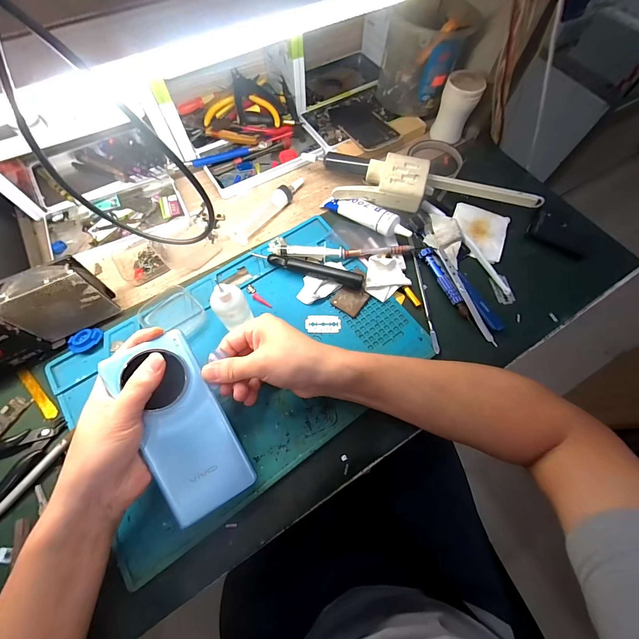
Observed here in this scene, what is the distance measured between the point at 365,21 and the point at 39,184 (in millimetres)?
600

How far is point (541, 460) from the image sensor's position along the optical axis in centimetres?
25.9

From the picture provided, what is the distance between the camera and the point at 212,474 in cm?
28.1

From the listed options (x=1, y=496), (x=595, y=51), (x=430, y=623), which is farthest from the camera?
(x=595, y=51)

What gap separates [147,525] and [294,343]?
0.219 m

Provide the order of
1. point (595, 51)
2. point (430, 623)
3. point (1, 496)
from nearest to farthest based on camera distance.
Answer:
point (1, 496), point (430, 623), point (595, 51)

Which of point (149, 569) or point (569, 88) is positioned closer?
point (149, 569)

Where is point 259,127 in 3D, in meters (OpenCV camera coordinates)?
(-0.097, -0.307, 0.479)

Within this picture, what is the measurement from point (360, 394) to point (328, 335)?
0.096 metres

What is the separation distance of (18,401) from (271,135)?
48.8cm

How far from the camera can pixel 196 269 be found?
0.397m

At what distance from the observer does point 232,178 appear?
456mm

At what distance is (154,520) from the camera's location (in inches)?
11.06

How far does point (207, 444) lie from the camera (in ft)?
0.931

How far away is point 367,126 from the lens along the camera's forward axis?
484 mm

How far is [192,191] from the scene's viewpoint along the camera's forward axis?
1.468 feet

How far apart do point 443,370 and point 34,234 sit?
1.787 feet

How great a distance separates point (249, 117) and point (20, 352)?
43.2 cm

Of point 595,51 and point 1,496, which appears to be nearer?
point 1,496

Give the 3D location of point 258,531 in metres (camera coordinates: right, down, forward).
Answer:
(-0.057, 0.200, 0.281)

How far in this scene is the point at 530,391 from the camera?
0.873 ft

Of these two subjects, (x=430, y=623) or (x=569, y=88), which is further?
(x=569, y=88)

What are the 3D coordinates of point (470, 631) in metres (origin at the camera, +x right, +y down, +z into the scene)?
(0.167, 0.347, 0.332)
